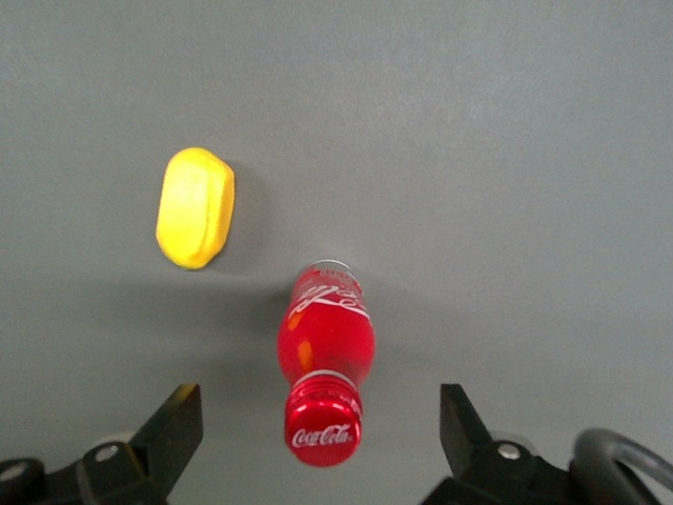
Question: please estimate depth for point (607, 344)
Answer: approx. 13 in

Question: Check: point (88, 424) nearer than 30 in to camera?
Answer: yes

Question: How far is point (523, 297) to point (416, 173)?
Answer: approx. 5 in

